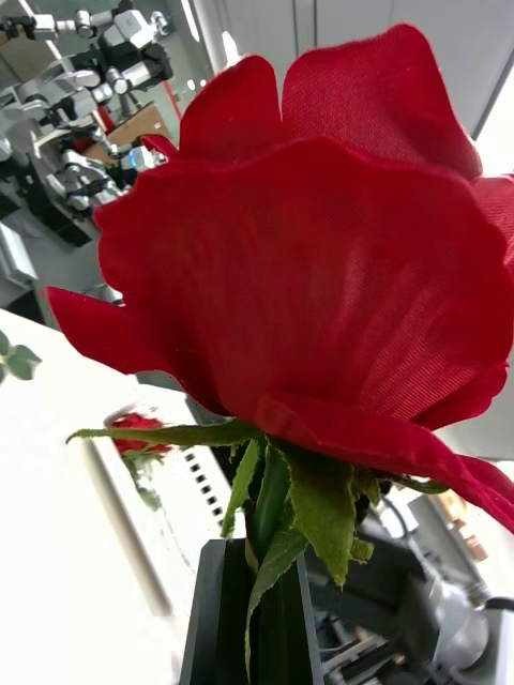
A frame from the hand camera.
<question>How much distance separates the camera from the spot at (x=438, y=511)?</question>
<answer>About 196.8 in</answer>
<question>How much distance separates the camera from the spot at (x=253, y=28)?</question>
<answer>About 182.9 in</answer>
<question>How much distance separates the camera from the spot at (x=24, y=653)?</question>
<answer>About 14.5 in</answer>
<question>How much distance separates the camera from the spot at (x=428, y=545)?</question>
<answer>About 194.9 in</answer>
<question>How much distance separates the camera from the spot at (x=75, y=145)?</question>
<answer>About 168.3 in</answer>
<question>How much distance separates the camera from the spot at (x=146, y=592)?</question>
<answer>About 23.4 in</answer>
